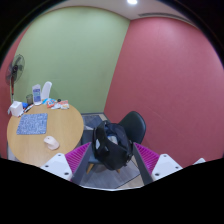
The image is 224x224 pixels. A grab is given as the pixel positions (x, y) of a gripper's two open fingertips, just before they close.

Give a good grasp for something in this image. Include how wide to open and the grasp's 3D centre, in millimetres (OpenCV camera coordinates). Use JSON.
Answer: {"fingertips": [[47, 147], [55, 139]], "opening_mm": 87, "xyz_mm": [-355, 187, 395]}

